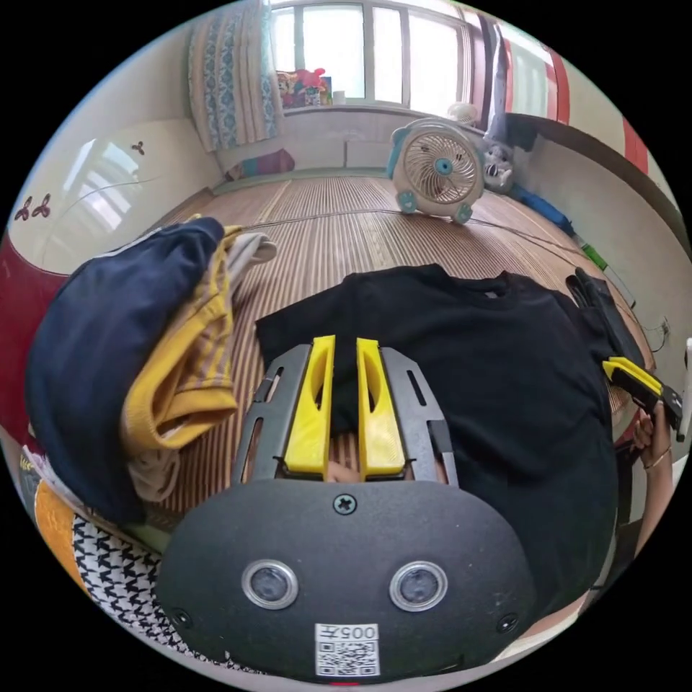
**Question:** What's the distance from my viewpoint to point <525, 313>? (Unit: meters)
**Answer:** 0.267m or so.

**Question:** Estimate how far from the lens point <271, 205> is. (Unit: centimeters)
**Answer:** 69.4cm.

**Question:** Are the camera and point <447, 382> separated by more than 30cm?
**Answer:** no

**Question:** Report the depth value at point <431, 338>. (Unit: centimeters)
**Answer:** It's about 25.2cm away.

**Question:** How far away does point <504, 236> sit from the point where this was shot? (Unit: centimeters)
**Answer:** The depth is 55.5cm.

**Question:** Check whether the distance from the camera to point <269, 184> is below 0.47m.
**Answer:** no

